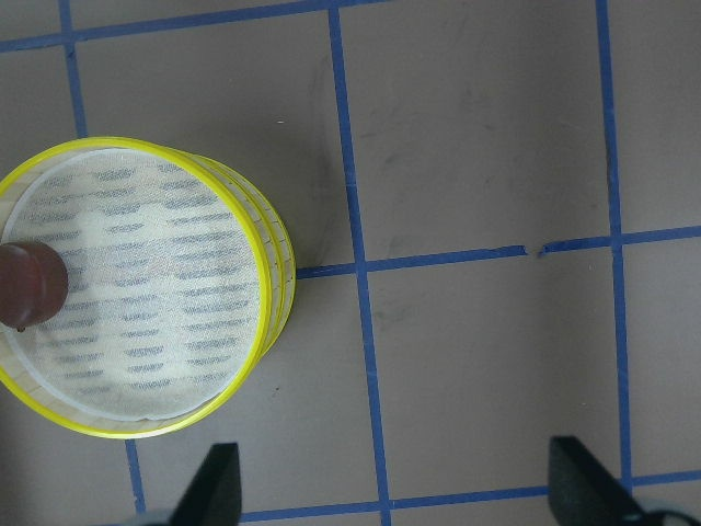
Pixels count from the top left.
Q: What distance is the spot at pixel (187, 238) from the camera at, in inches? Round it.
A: about 15 in
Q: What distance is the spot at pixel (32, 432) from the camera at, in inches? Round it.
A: about 20 in
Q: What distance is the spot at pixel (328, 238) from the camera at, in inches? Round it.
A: about 19 in
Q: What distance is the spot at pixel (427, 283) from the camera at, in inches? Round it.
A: about 19 in
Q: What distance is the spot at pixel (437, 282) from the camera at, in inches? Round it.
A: about 19 in
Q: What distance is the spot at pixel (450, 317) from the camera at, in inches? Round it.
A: about 19 in
